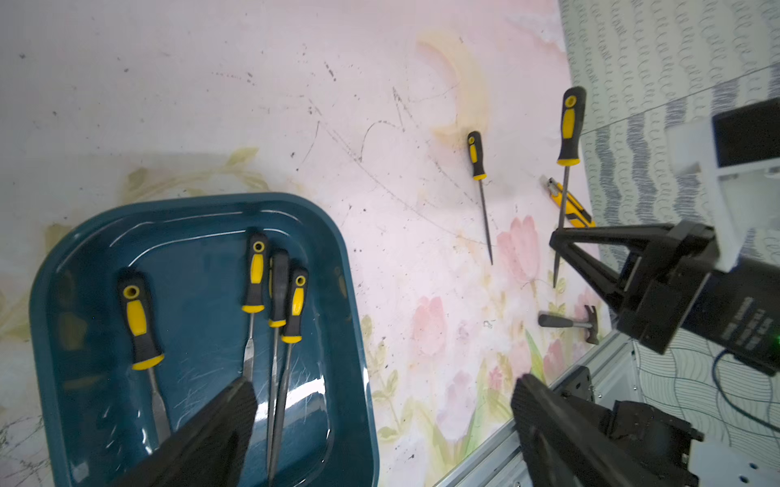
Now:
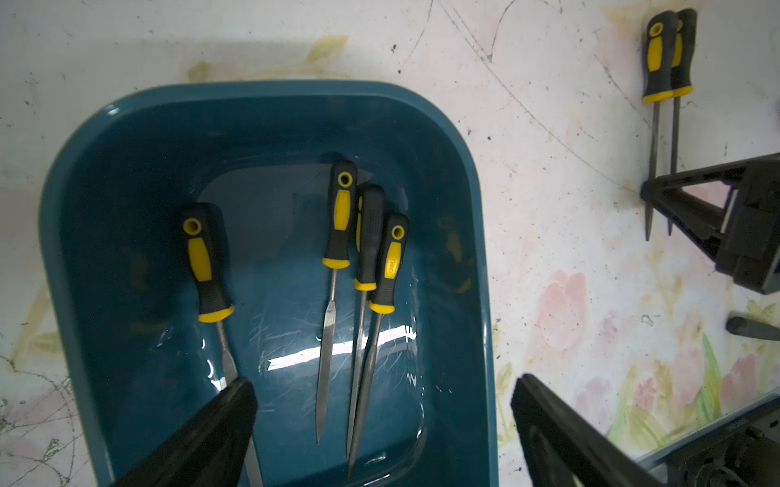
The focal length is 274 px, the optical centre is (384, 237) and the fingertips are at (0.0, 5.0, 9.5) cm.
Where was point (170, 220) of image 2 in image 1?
[106, 286]
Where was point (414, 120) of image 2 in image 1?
[305, 212]
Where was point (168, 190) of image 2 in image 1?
[106, 263]
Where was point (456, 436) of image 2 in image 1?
[357, 435]
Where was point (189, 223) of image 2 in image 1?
[128, 290]
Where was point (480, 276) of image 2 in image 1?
[353, 311]
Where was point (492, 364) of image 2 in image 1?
[373, 374]
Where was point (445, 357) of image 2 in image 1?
[341, 373]
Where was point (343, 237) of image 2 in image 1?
[258, 288]
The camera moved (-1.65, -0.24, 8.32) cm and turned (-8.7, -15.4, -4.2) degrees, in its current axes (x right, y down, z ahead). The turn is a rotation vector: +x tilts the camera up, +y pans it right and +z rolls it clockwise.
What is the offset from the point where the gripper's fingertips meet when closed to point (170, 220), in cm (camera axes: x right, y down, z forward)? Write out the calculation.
In image 1: (106, 286)
Lens distortion: small
Corrected for the turn = (106, 286) rotated by (8.7, 15.4, 4.2) degrees = (226, 224)
Parallax in x = 226 - 170 = 56 px
Pixels from centre = 226 - 384 = -158 px
Depth = (focal length × move right - pixels from centre × move ahead) / parallax = (274 × (-1.65) - (-158) × 8.32) / 56 = (-452.1 - (-1314.56)) / 56 = 862.46 / 56 = 15.4 cm
Right of the camera = (x - centre x) × depth / focal length = (170 - 384) × 15.4 / 274 = -12.0 cm
Down from the camera = (y - centre y) × depth / focal length = (220 - 237) × 15.4 / 274 = -1.0 cm
From the fingertips = (right, down, depth) - fingertips = (-12.0, -1.0, 15.4) - (0.0, 5.0, 9.5) = (-12.0, -6.0, 5.9) cm
Between the fingers? no
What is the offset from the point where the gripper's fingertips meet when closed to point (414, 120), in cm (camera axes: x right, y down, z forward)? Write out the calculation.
In image 1: (305, 212)
Lens distortion: small, but non-square pixels can throw off triangulation
Depth ≈ 12.6 cm
Right of the camera ≈ 1.4 cm
Down from the camera ≈ -5.0 cm
From the fingertips = (right, down, depth) - fingertips = (1.4, -5.0, 12.6) - (0.0, 5.0, 9.5) = (1.4, -10.0, 3.1) cm
Between the fingers? no
